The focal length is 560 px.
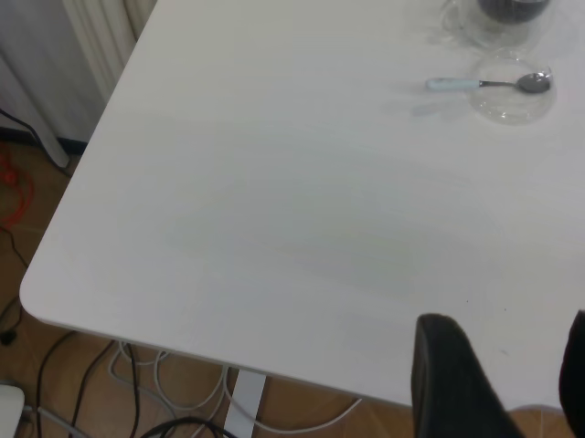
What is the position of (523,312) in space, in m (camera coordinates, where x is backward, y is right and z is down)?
(-0.479, 0.190, 0.074)

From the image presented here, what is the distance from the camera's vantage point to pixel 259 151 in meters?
0.556

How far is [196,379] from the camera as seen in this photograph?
1350 mm

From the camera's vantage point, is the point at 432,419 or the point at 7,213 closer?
the point at 432,419

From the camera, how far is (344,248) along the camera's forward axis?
0.509 m

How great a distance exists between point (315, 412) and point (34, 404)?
66.7 cm

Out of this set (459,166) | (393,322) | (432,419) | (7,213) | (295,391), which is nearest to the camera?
(432,419)

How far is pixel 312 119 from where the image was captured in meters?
0.570

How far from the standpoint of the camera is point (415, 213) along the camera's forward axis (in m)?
0.522

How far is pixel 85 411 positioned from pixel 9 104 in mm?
728

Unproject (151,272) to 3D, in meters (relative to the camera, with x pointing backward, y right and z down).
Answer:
(-0.504, -0.133, 0.042)

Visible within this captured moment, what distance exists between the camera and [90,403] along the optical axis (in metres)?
1.334

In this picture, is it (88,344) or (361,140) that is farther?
(88,344)

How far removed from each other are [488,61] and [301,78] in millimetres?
197

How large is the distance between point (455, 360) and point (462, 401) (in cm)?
1.2

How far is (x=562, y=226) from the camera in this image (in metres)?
0.511

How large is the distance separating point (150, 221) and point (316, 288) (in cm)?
17.0

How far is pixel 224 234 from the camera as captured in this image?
0.518 meters

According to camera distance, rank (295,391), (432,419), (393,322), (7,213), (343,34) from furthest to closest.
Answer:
(7,213), (295,391), (343,34), (393,322), (432,419)

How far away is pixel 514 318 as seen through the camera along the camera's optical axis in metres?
0.477

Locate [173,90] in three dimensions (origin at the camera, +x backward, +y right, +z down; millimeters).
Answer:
(-590, -132, -142)

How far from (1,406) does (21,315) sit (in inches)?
9.49

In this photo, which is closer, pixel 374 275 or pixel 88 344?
pixel 374 275
